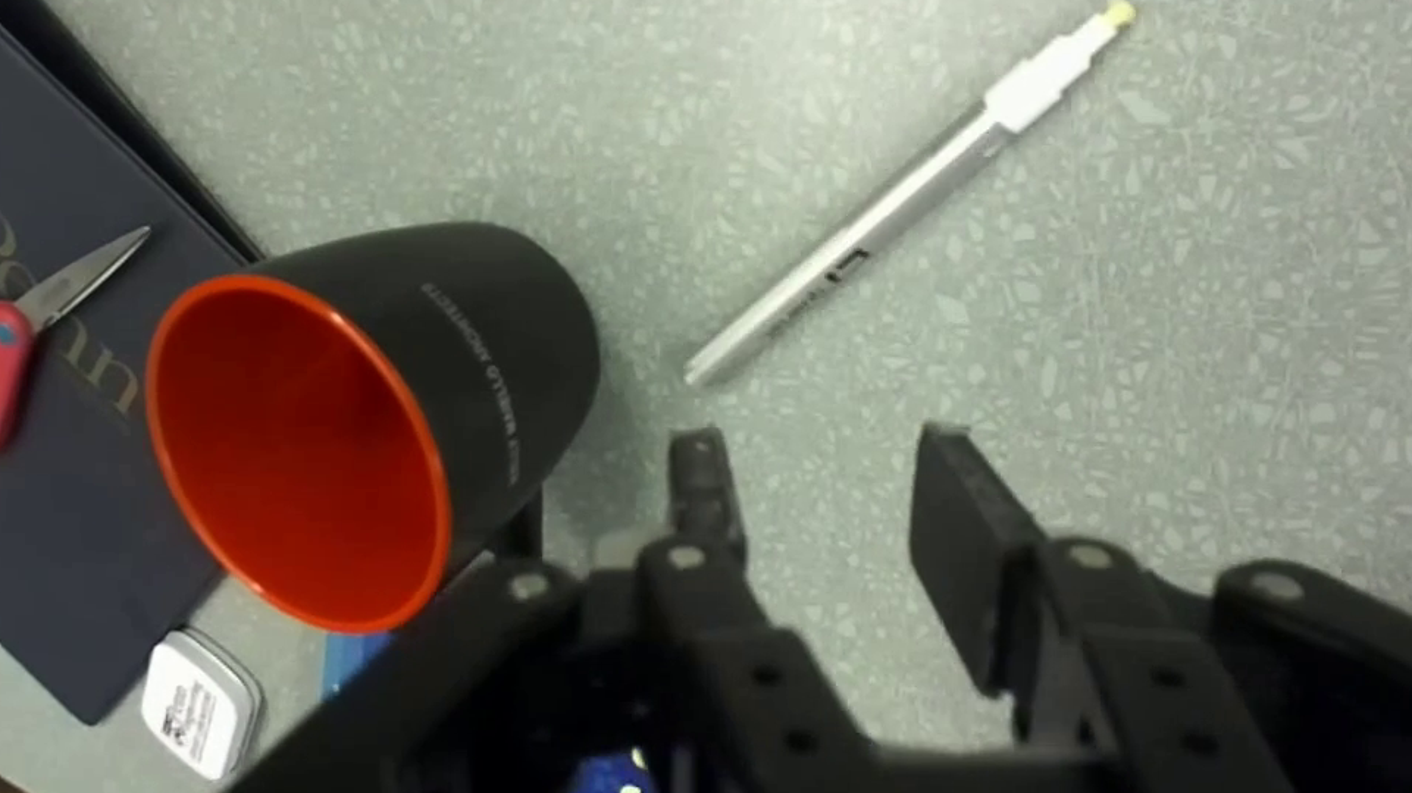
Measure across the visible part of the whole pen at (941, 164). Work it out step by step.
Actual size ≈ 13.2 cm
Endpoints: (688, 383), (1129, 3)
Size in the image = √((1129 - 688)² + (383 - 3)²) = 582 px
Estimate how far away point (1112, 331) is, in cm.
23.0
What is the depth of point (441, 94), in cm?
29.1
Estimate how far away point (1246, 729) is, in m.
0.09
